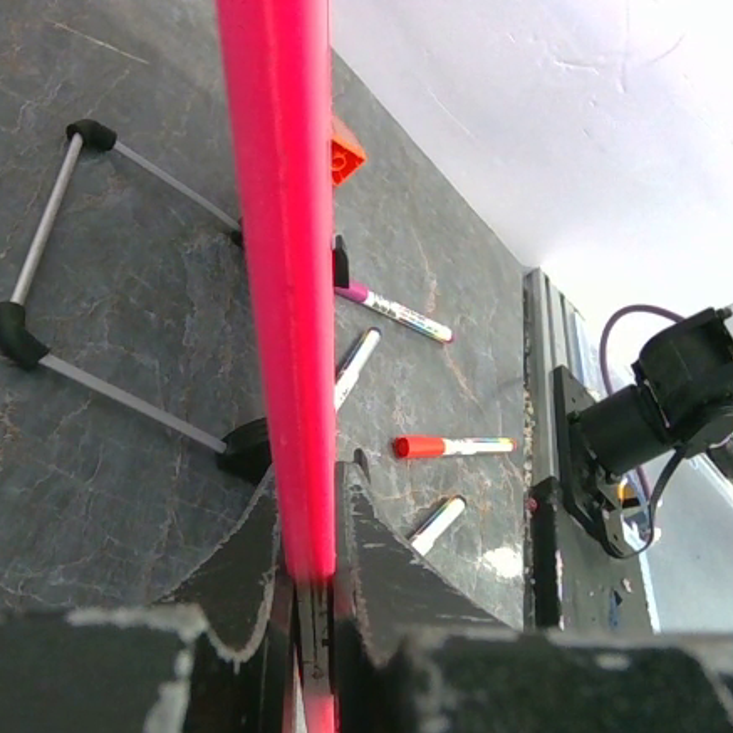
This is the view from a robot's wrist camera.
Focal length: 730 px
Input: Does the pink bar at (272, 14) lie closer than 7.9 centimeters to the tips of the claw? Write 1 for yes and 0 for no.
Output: 0
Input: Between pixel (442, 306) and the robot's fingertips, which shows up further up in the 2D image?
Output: pixel (442, 306)
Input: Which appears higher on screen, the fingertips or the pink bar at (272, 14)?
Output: the pink bar at (272, 14)
